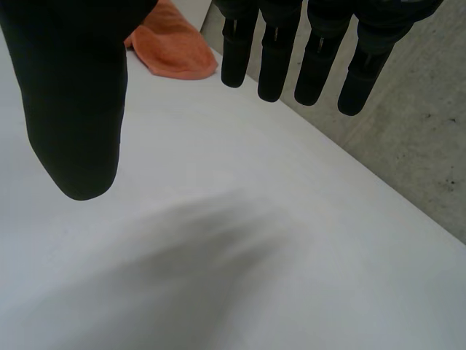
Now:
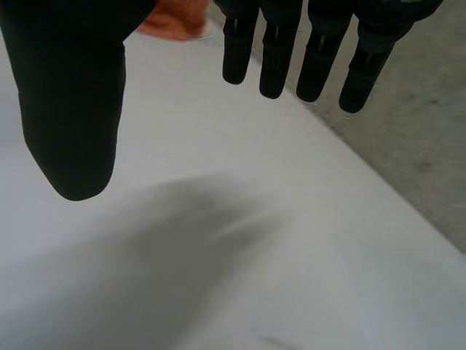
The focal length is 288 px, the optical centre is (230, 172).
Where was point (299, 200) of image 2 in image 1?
[331, 232]
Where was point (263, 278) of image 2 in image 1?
[308, 323]
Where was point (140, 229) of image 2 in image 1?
[184, 280]
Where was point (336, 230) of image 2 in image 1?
[371, 261]
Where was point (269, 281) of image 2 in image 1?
[315, 325]
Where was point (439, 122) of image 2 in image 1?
[461, 140]
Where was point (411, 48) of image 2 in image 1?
[424, 69]
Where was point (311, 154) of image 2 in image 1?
[334, 182]
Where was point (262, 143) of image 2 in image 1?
[286, 175]
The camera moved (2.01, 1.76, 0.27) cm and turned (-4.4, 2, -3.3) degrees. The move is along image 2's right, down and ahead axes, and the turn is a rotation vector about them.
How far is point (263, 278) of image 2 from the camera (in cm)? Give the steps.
In image 1: (308, 323)
Lens distortion: small
Corrected for the turn = (308, 323) rotated by (4.4, -2, 3.3) degrees = (287, 298)
Shift in x = 287 - 263 = 24 px
Pixels from centre = 287 - 230 = 57 px
Depth = (focal length * move right - pixels from centre * move ahead) / shift = (288 * 2.01 - 57 * 0.27) / 24 = (578.88 - 15.39) / 24 = 563.49 / 24 = 23.5 cm
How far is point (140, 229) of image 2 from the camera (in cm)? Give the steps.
In image 1: (184, 280)
Lens distortion: small
Corrected for the turn = (184, 280) rotated by (4.4, -2, 3.3) degrees = (169, 253)
Shift in x = 169 - 140 = 29 px
Pixels from centre = 169 - 230 = -61 px
Depth = (focal length * move right - pixels from centre * move ahead) / shift = (288 * 2.01 - (-61) * 0.27) / 29 = (578.88 - (-16.47)) / 29 = 595.35 / 29 = 20.5 cm
